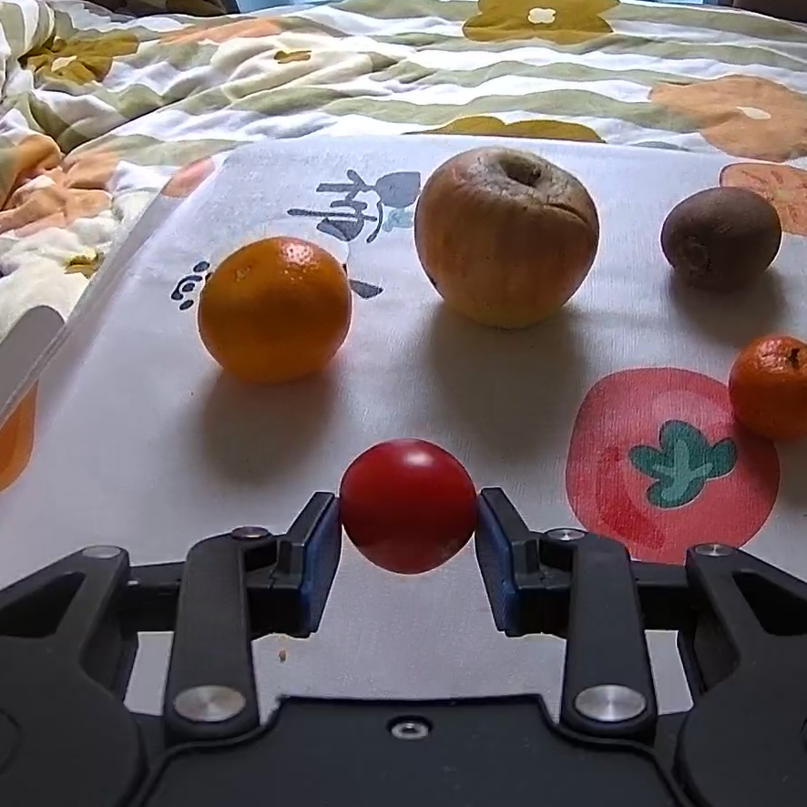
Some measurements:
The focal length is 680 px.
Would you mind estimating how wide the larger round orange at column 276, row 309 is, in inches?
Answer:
2.3 inches.
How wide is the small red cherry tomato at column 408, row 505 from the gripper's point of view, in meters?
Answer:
0.030 meters.
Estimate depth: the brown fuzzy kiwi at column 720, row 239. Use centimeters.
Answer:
26.7 centimeters.
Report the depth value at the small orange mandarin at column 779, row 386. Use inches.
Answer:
8.2 inches.
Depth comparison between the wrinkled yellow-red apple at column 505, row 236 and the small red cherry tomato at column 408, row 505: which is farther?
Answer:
The wrinkled yellow-red apple.
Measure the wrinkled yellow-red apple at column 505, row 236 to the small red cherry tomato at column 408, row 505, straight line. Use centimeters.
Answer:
12.7 centimeters.
